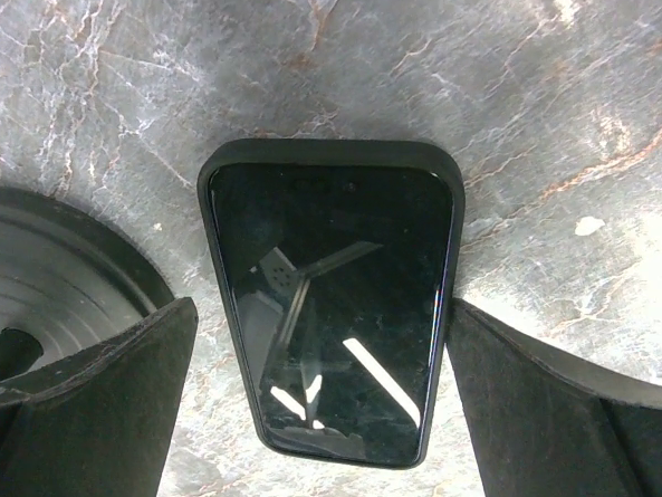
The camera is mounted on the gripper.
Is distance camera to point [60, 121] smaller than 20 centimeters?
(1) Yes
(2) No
1
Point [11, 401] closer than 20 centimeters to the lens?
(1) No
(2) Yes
2
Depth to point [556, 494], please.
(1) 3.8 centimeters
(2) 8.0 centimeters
2
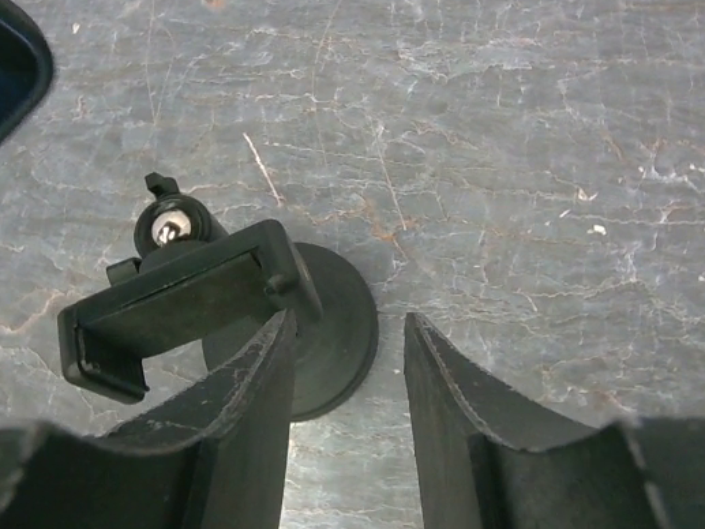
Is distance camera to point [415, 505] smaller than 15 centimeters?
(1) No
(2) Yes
1
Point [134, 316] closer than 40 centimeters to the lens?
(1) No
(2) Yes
2
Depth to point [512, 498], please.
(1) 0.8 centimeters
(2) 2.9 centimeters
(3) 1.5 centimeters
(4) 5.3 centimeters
4
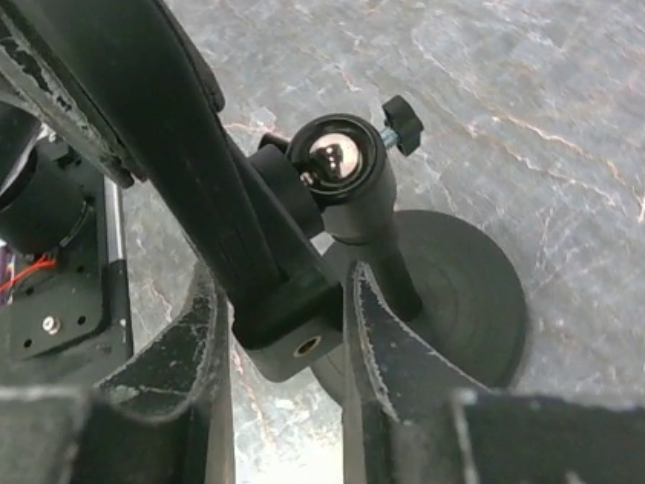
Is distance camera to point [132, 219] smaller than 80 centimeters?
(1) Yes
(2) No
1
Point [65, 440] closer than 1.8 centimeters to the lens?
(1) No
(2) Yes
1
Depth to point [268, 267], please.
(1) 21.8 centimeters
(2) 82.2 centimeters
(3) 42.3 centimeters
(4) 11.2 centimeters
4
